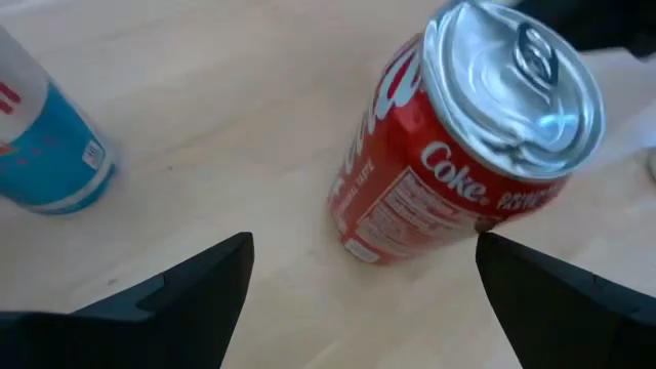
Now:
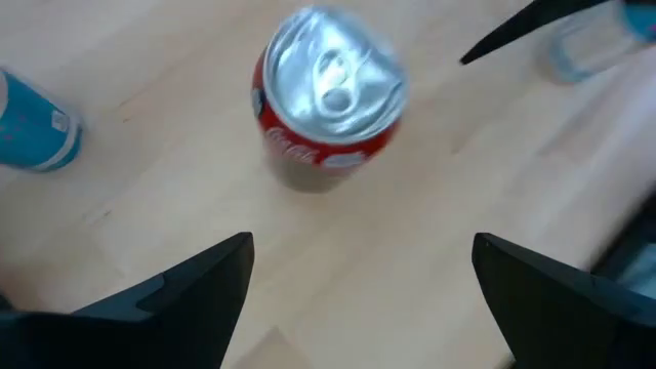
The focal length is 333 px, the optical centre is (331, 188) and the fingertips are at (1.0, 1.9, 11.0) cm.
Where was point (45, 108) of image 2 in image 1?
[82, 134]
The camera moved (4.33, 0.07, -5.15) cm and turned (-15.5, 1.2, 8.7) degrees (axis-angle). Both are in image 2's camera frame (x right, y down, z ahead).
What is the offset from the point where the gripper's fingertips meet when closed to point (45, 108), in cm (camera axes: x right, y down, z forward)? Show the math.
Same point in image 1: (82, 134)
Lens distortion: small
With the camera's turn undone = (82, 134) rotated by (15.5, -1.2, -8.7) degrees = (40, 78)
Parallax in y = 78 − 108 = -30 px
Pixels from centre = 78 − 188 = -110 px
Depth = (focal length × move down − pixels from centre × move ahead) / parallax = (333 × 0.07 − (-110) × (-5.15)) / (-30) = (23.31 − 566.5) / (-30) = -543.19 / (-30) = 18.1 cm
Right of the camera ≈ -15.8 cm
Down from the camera ≈ -4.4 cm
Offset = (right, down, depth) − fingertips = (-15.8, -4.4, 18.1) − (1.0, 1.9, 11.0) = (-16.8, -6.3, 7.1) cm
Would the fingertips close on that exact spot? no
